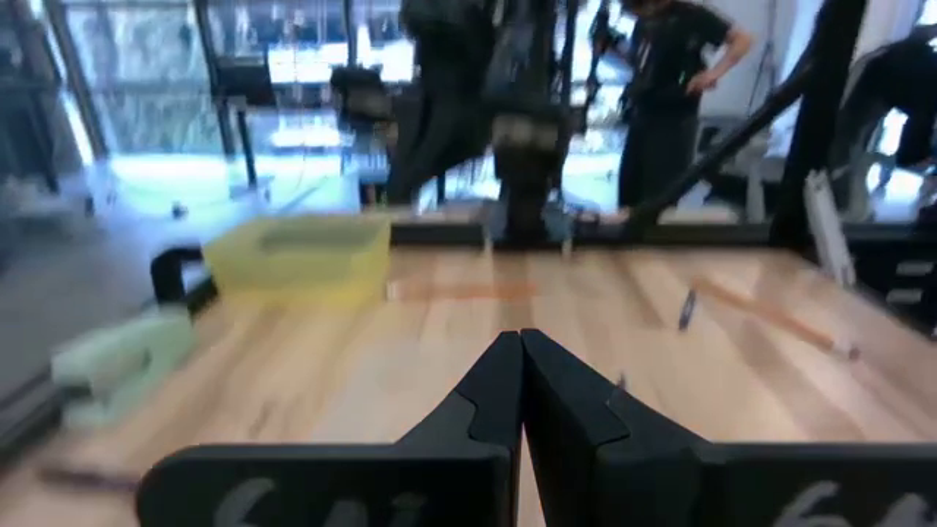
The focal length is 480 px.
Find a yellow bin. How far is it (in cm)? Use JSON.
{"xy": [311, 258], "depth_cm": 50.0}
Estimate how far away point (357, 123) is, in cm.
38.0
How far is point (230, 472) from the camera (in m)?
0.035
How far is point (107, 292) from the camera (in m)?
2.417
